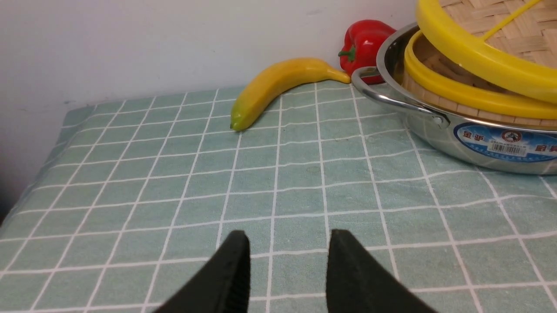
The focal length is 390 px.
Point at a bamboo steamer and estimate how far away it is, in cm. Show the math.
Location: (437, 81)
Opposite edges: (404, 56), (531, 125)
Size in the image = sqrt((531 - 404)^2 + (125 - 56)^2) = 145 px
True size: about 11.8 cm
Distance = focal length * true size / size in the image = 390 * 11.8 / 145 = 31.7 cm
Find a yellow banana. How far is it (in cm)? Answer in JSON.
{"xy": [294, 72], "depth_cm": 51.7}
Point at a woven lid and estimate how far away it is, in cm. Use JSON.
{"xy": [463, 24], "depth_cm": 33.6}
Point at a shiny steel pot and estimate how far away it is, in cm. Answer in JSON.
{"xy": [501, 147], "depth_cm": 31.2}
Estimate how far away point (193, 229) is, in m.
0.35
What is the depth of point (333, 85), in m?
0.52
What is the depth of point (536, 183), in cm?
33.5
